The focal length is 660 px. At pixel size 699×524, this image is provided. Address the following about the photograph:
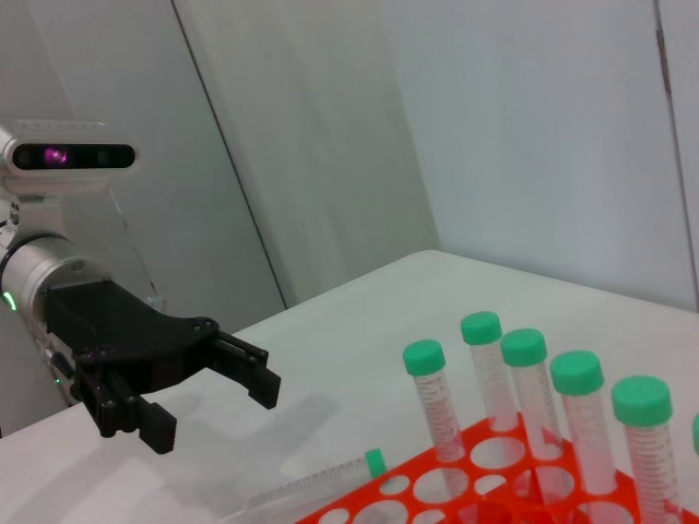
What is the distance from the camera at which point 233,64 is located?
4.707ft

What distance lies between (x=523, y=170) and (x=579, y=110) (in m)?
0.11

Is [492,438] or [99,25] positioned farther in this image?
[99,25]

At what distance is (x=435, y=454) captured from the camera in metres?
0.36

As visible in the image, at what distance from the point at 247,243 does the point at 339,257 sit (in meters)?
0.45

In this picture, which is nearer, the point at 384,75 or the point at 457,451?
the point at 457,451

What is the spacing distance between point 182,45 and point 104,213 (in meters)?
0.44

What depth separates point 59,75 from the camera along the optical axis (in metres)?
1.50

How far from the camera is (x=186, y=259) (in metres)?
1.69

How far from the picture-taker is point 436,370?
0.33 meters

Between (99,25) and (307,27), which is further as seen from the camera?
(99,25)

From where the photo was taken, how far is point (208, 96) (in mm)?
1646

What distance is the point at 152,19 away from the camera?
1543mm

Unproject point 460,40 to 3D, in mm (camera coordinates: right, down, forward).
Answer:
(105, -226, 674)

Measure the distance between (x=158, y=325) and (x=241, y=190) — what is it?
4.372 ft

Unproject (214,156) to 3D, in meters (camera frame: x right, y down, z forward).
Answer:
(-0.355, -0.269, 1.654)

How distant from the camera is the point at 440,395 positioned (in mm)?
336
